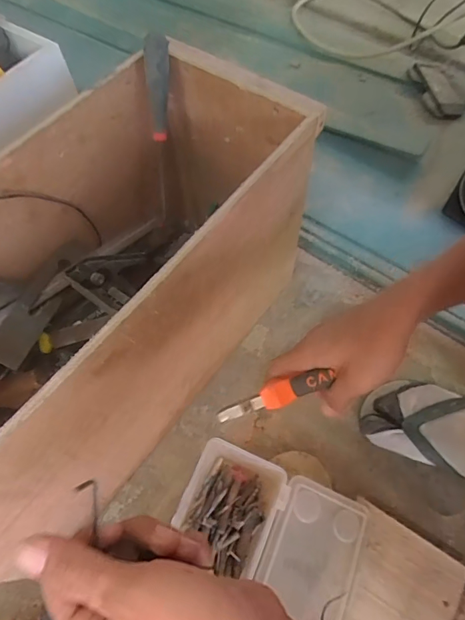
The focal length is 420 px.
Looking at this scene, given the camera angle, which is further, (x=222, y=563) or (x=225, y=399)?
(x=225, y=399)

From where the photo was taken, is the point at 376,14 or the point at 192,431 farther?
the point at 376,14

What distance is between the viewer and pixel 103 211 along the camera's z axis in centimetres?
53.9

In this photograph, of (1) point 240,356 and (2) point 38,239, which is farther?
(1) point 240,356

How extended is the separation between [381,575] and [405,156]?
2.013 feet

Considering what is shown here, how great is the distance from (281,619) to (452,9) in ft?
3.235

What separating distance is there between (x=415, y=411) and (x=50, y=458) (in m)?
0.417

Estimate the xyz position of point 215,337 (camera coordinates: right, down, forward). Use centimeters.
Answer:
(-2.1, 3.4, 52.6)

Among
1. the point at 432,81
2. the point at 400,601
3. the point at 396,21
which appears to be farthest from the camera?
the point at 396,21

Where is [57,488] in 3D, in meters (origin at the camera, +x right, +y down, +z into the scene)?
(-0.157, 0.160, 0.380)

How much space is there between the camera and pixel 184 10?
102.4 cm

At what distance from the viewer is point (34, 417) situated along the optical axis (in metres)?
0.284

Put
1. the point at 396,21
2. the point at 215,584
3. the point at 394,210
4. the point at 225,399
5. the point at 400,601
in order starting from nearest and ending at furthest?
1. the point at 215,584
2. the point at 400,601
3. the point at 225,399
4. the point at 394,210
5. the point at 396,21

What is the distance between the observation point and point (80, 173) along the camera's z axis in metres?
0.485

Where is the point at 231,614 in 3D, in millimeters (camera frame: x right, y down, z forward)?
(0, 135, 189)

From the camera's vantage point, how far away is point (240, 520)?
1.497 feet

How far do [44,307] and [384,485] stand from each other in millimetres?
459

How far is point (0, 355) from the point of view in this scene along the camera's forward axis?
0.418m

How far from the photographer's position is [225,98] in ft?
1.521

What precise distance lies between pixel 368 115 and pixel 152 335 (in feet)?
2.166

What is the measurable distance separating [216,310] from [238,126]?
8.35 inches

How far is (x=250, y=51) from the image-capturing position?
3.089ft

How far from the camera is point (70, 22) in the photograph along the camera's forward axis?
3.319ft
